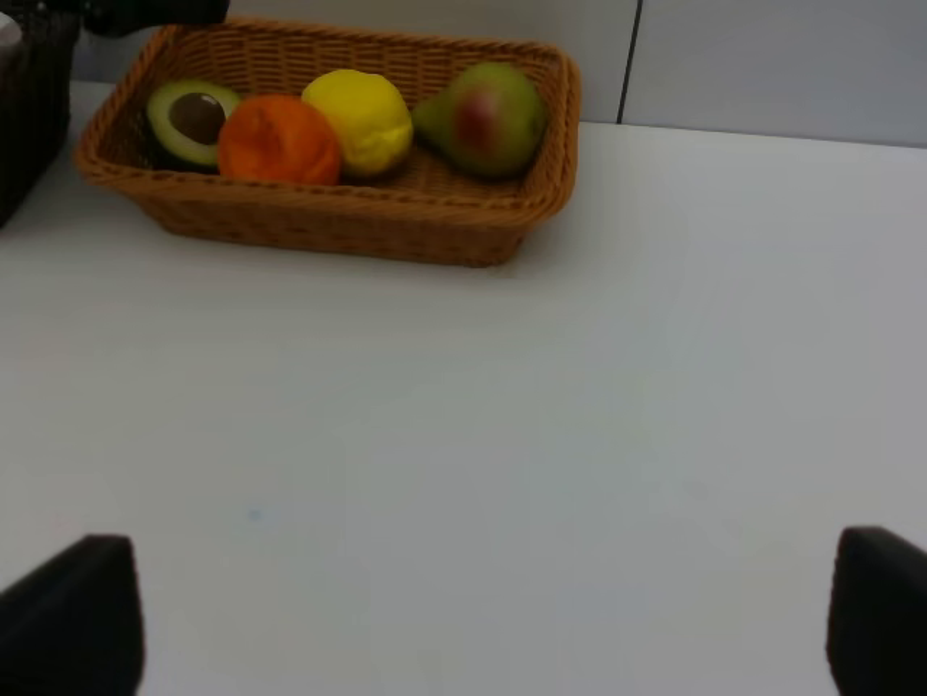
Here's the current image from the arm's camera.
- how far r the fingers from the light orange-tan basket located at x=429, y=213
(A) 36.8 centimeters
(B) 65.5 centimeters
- A
